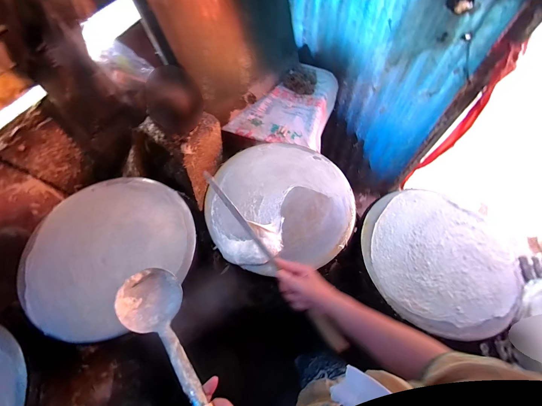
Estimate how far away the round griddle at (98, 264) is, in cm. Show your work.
Opposite edges: (20, 260), (193, 259)
Physical size ~ 40.0 cm
Size in the image = sqrt((193 - 20)**2 + (260 - 259)**2) = 173 px
Focal length ~ 250 px
Depth = focal length * physical size / size in the image = 250 * 40.0 / 173 = 57.8 cm
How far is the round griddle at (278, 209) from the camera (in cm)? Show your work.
Opposite edges: (204, 209), (355, 209)
Physical size ~ 38.6 cm
Size in the image = 355 - 204 = 151 px
Depth = focal length * physical size / size in the image = 250 * 38.6 / 151 = 63.9 cm
